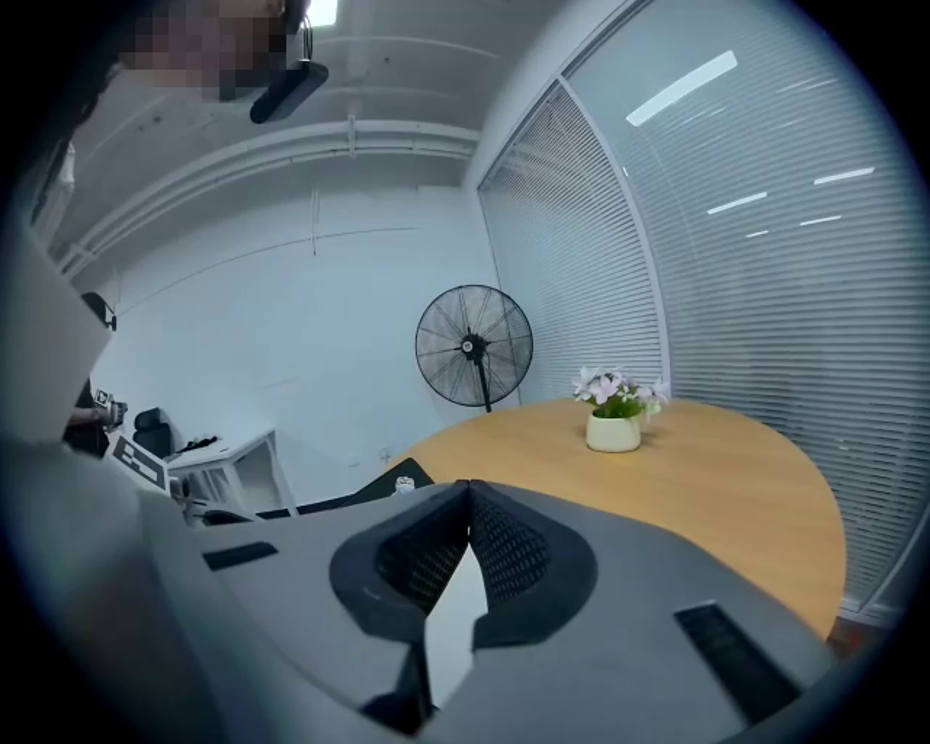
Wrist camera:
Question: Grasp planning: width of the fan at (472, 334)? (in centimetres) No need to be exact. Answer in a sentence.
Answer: The fan at (472, 334) has a width of 76 centimetres.

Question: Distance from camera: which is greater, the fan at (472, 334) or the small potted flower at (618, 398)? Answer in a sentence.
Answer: Of the fan at (472, 334) and the small potted flower at (618, 398), the more remote from the camera is the fan.

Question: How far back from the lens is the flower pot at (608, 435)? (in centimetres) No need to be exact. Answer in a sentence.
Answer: The distance between the lens and the flower pot at (608, 435) is 42 centimetres.

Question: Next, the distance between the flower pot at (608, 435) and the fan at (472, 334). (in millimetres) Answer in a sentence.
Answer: The flower pot at (608, 435) and the fan at (472, 334) sit about 1074 millimetres from each other.

